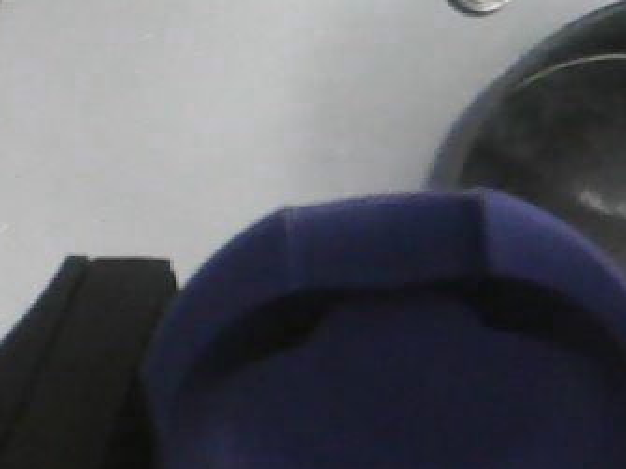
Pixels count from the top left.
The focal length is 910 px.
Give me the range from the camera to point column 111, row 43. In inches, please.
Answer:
13.1
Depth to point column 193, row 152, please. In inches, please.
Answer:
13.2
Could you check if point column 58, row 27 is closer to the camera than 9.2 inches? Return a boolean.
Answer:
false
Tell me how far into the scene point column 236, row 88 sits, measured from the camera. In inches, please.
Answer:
13.1
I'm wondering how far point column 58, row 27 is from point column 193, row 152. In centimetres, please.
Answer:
6.5
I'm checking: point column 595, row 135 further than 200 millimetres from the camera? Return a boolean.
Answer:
true
